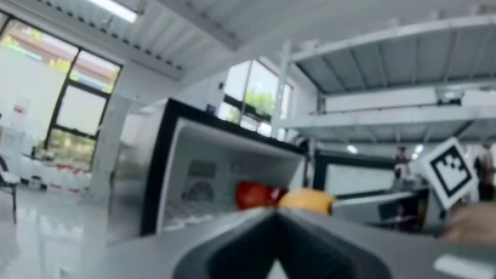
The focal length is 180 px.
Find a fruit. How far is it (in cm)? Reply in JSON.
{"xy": [303, 199], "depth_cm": 21.4}
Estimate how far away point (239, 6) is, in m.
1.97
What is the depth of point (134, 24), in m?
2.35
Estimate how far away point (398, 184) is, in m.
0.23
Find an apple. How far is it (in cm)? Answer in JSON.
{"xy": [255, 193], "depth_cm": 39.1}
